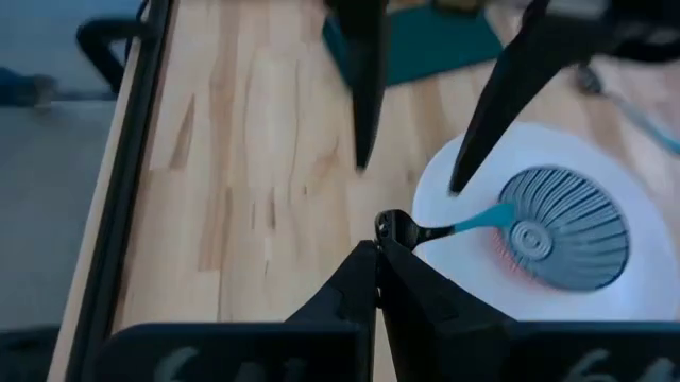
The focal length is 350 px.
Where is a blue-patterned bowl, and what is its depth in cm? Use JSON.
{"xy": [565, 239], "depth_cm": 34.9}
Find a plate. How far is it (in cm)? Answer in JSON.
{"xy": [639, 298], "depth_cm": 33.8}
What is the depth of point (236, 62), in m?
0.453
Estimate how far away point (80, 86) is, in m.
1.381
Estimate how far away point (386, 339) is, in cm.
32.2
